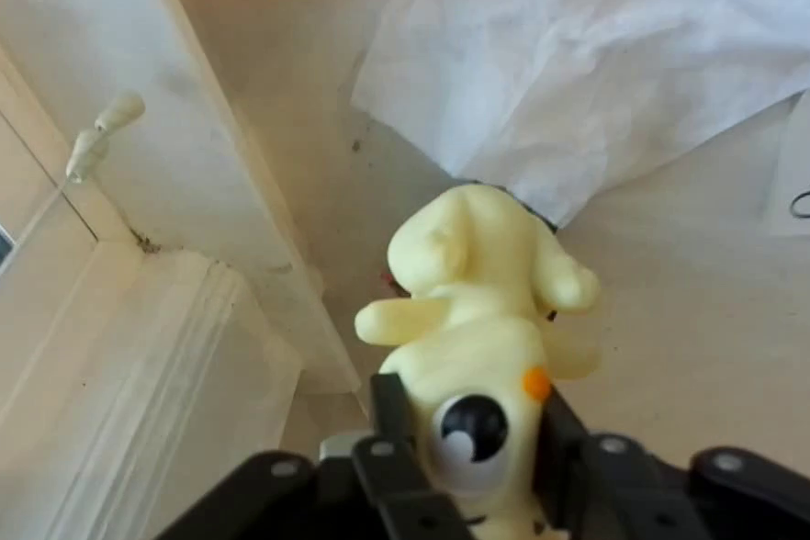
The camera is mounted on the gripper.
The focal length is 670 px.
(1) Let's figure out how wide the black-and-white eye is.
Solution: 1.6 centimetres
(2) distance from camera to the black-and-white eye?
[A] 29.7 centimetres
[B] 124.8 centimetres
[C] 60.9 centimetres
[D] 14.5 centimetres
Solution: [D]
